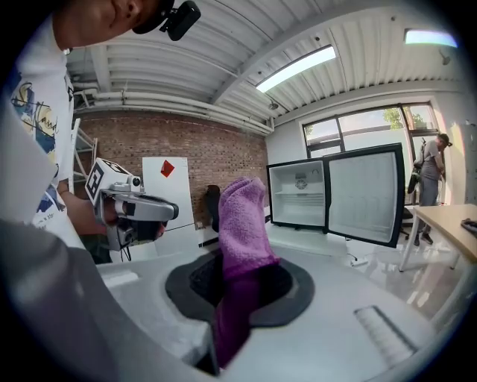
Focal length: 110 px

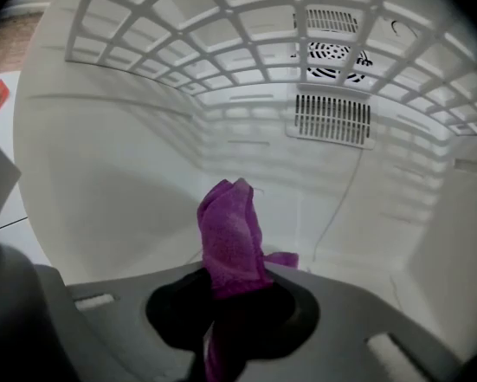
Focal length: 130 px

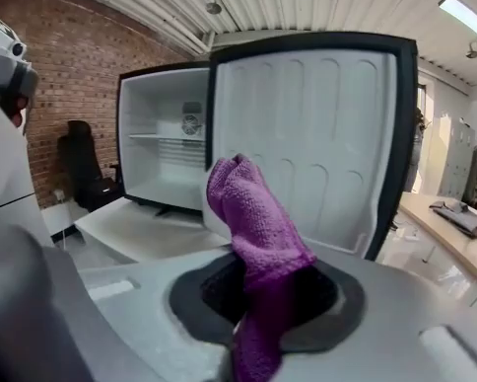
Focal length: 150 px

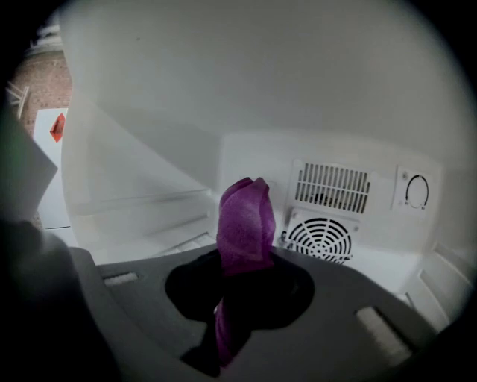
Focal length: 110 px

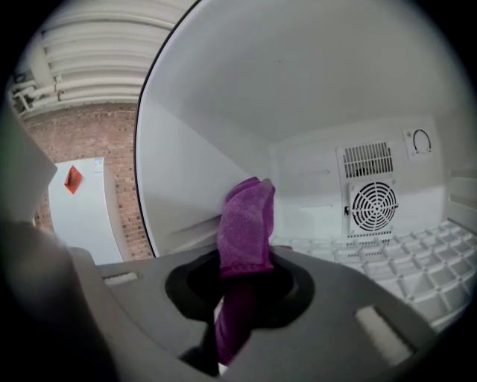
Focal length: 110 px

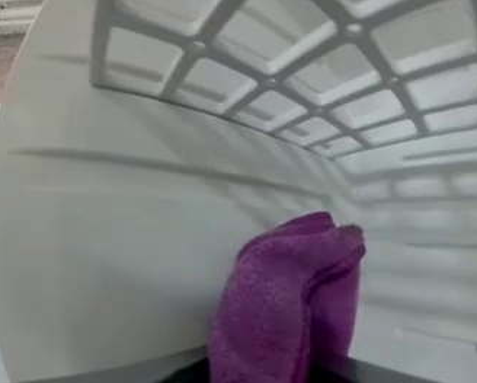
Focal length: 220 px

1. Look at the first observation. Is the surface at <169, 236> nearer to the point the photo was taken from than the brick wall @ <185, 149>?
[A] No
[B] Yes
B
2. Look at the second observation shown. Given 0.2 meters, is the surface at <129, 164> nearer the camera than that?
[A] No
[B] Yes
B
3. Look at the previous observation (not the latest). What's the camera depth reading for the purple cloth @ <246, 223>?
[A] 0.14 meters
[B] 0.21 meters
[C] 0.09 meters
C
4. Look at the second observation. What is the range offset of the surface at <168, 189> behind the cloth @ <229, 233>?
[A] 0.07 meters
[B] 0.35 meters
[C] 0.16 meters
A
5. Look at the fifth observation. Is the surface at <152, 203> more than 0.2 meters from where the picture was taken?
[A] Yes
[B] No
B
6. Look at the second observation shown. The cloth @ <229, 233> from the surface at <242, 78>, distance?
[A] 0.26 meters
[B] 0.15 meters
B
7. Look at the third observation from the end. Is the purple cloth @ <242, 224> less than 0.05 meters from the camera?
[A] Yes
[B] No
B
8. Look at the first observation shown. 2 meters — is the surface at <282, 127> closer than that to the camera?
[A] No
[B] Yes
A
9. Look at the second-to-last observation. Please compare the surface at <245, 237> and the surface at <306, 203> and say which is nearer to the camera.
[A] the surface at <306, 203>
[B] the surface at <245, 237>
B
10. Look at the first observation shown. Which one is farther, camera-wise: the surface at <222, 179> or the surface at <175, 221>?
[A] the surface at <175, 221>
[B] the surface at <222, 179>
B
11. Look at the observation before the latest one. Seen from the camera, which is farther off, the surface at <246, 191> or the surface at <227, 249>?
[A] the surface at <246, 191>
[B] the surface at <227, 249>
A
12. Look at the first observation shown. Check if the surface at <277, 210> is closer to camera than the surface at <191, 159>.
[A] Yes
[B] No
A
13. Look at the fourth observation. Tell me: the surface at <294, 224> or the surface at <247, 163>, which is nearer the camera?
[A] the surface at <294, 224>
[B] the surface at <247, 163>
A
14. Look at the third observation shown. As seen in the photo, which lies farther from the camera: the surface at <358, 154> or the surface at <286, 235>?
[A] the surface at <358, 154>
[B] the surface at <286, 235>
A
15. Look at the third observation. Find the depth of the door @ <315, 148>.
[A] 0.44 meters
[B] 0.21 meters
B
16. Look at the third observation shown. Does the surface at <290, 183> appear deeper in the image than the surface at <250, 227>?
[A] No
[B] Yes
B
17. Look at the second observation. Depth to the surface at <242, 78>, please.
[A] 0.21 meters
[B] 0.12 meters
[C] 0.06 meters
B
